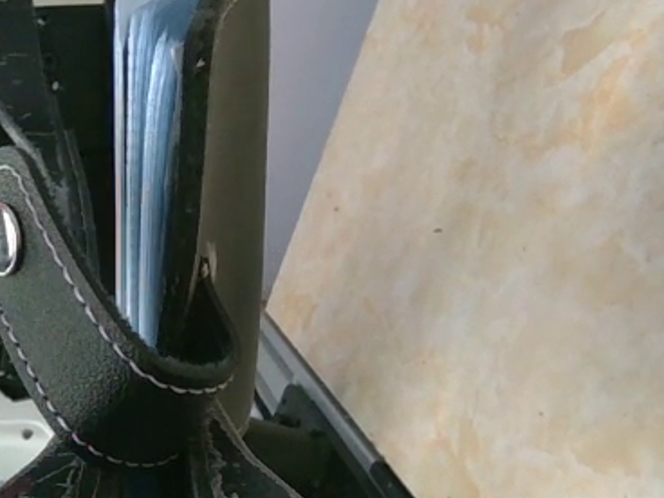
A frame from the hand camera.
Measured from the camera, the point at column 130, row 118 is 114 millimetres away.
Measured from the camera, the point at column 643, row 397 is 314 millimetres away.
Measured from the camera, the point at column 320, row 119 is 774 millimetres away.
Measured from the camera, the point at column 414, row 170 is 550 millimetres away.
